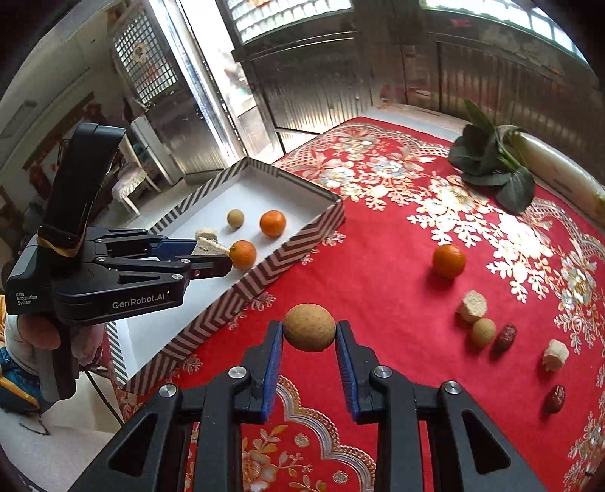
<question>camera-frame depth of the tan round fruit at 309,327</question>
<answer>approx. 11.2 cm</answer>
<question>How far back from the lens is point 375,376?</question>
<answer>approx. 7.5 cm</answer>
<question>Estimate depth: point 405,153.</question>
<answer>approx. 32.2 cm</answer>
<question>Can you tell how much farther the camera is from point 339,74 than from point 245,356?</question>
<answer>approx. 46.9 cm</answer>
